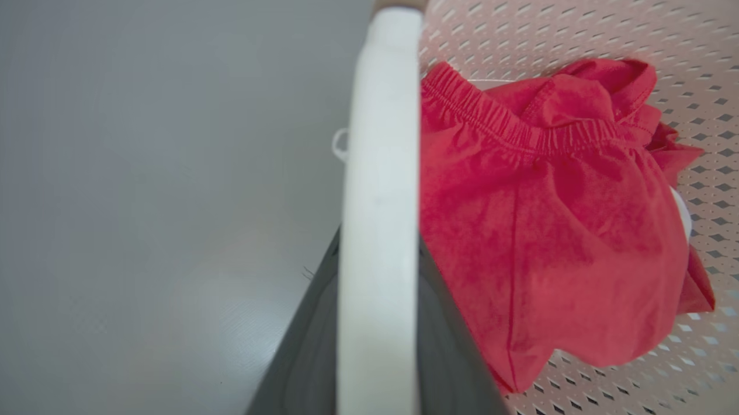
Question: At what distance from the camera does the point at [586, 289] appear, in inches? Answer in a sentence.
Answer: The distance from the camera to the point at [586, 289] is 4.4 in.

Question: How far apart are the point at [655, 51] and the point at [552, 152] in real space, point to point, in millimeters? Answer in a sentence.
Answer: Taking depth into account, the point at [655, 51] and the point at [552, 152] are 90 mm apart.

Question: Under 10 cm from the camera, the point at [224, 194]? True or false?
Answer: false

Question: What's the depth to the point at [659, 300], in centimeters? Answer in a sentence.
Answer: From the viewpoint of this photo, the point at [659, 300] is 12.2 cm away.

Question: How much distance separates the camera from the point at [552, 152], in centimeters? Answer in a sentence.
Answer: From where the picture was taken, the point at [552, 152] is about 13.6 cm away.

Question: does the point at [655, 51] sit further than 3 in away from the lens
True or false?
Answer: true

